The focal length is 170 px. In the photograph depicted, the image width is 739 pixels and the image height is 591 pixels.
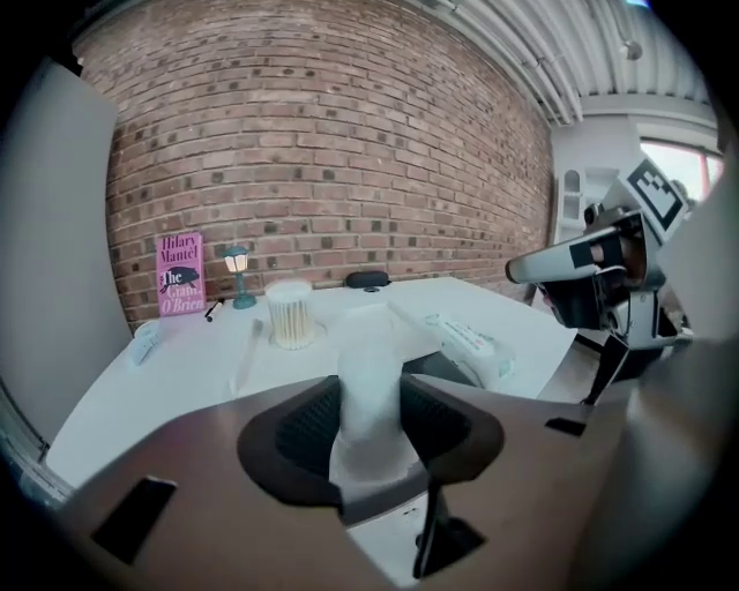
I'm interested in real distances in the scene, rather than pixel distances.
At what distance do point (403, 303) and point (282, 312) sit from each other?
0.40 metres

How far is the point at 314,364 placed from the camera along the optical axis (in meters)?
0.18

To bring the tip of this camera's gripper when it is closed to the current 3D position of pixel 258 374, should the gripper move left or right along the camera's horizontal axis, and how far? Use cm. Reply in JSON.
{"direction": "left", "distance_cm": 12.1}

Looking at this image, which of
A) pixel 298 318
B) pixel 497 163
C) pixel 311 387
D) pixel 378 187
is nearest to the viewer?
pixel 311 387

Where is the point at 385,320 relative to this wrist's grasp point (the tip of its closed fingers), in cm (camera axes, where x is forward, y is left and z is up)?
(16.6, -2.0, 0.9)

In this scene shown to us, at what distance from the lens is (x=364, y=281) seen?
63.2 centimetres

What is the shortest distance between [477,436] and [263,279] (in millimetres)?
640

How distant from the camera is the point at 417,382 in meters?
0.08

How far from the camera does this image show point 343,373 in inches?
3.63

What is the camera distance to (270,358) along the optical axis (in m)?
0.18

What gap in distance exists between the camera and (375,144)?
0.54m

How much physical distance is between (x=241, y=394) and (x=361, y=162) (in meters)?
0.71

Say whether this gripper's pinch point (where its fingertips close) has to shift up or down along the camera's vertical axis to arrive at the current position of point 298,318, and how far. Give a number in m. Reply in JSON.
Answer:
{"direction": "up", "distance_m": 0.024}

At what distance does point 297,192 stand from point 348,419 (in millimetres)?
614

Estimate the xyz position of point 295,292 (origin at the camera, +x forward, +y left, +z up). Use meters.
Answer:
(0.190, 0.083, 0.000)

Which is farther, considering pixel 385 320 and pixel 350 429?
pixel 385 320

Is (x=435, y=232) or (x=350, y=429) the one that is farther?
(x=435, y=232)

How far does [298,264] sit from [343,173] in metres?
0.36

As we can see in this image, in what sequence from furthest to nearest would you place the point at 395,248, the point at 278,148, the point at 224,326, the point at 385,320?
the point at 395,248, the point at 278,148, the point at 224,326, the point at 385,320

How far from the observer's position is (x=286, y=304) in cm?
17.9

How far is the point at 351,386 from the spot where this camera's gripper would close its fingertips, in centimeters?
2.8

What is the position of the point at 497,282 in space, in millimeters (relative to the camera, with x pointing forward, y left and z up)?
(1162, -995, 81)

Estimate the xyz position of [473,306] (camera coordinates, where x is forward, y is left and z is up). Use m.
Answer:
(0.503, -0.337, -0.044)

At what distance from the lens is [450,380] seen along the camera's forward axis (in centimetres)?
19.3

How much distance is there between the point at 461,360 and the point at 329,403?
216 mm

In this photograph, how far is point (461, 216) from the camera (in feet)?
2.65

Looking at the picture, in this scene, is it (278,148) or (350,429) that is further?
(278,148)
